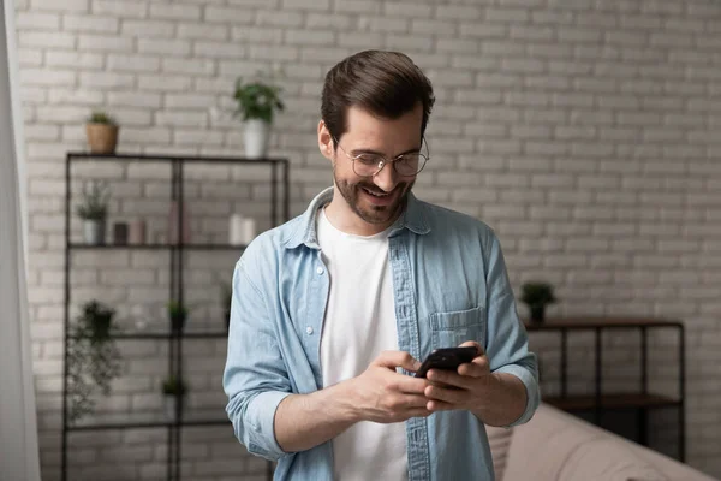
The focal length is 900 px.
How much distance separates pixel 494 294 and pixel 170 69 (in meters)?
3.12

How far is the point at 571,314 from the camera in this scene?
491 cm

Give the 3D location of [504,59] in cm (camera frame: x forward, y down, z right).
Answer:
(480, -96, 76)

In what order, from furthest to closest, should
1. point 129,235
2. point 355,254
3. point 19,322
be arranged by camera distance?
1. point 129,235
2. point 19,322
3. point 355,254

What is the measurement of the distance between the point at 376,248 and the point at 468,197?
3105 mm

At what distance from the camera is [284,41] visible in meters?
4.54

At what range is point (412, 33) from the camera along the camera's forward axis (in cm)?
467

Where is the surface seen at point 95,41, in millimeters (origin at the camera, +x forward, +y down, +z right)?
(4336, -956, -1273)

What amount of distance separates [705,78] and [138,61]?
3.09m

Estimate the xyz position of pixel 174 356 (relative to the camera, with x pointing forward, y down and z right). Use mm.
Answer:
(4480, 576, -922)

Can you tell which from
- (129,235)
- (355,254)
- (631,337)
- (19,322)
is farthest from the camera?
(631,337)

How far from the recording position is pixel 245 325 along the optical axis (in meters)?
1.68

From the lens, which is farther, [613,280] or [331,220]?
[613,280]

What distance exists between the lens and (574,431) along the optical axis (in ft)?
10.6

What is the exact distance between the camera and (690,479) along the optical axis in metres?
2.70

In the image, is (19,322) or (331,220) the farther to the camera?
(19,322)

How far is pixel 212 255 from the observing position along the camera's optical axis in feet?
14.8

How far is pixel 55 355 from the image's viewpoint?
4.32 metres

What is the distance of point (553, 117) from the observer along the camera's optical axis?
16.0ft

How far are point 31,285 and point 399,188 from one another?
3140mm

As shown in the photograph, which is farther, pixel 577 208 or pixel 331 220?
pixel 577 208

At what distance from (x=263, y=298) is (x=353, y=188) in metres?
0.27

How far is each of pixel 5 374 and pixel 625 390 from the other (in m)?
3.54
